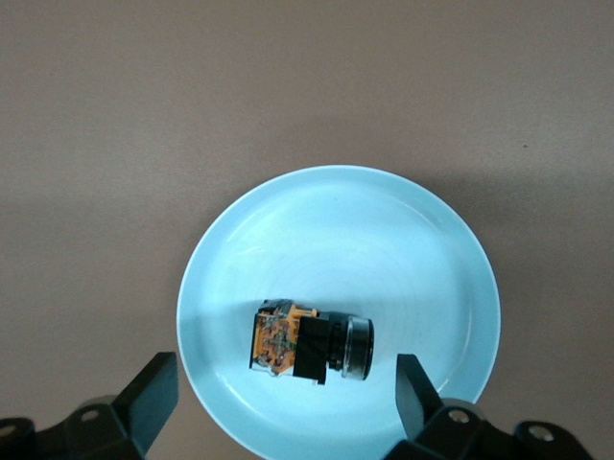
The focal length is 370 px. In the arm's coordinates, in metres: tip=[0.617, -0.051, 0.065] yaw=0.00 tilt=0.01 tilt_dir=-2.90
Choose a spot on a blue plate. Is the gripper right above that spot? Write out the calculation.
Blue plate: pixel (355, 240)
Going straight down, the gripper lands at: (291, 340)
Gap right in the image: about 0.037 m
Gap up in the image: about 0.053 m
Image right, in the arm's axes = (cos(yaw), sin(yaw)) = (cos(0.00), sin(0.00)) = (1.000, 0.000)
Image up, in the arm's axes = (-sin(yaw), cos(yaw)) = (0.000, 1.000)
Move = gap right * image right + gap up * image up = 0.037 * (1.000, 0.000) + 0.053 * (0.000, 1.000) = (0.037, 0.053) m
Target = tip + move = (0.617, -0.051) + (0.037, 0.053) = (0.654, 0.002) m
Length of the move = sqrt(0.037^2 + 0.053^2) = 0.065 m
Lined up (within 0.02 m)? 0.065 >= 0.02, so no
